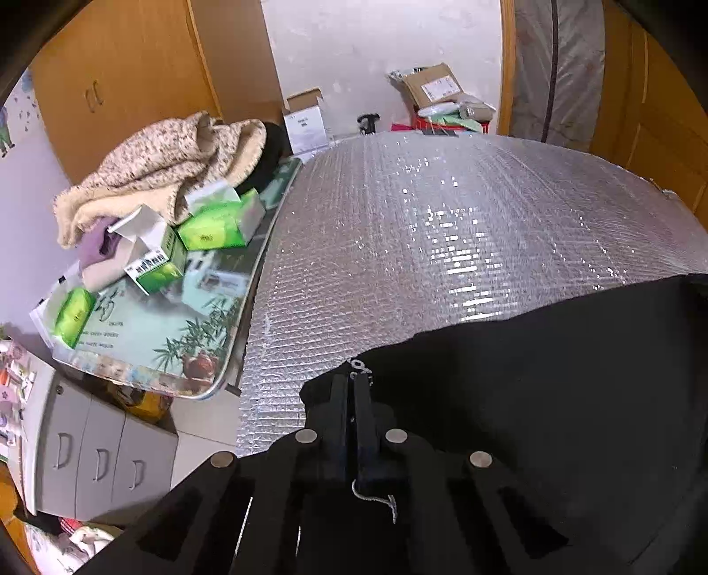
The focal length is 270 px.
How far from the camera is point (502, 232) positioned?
0.550 feet

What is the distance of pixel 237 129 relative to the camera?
1.259 ft

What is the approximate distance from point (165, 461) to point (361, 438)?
99.9 cm

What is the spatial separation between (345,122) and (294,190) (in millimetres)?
998

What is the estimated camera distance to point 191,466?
699 mm

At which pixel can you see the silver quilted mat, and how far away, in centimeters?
(443, 230), 17.5 centimeters

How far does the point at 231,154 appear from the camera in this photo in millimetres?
400

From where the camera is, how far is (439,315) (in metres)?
0.137

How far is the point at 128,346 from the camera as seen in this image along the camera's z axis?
31.9cm

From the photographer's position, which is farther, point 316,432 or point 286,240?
point 286,240

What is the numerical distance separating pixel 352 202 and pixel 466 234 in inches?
3.85

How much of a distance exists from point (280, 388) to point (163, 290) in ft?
1.240

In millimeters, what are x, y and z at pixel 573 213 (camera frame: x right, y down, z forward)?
(203, -88, 175)

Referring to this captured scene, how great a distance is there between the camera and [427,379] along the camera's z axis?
117 mm

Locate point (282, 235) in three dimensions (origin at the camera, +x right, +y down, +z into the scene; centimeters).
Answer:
(-5.8, -6.3, 21.7)

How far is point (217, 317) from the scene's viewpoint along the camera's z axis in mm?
327

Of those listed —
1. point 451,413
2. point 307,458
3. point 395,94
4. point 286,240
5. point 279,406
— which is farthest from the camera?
point 395,94
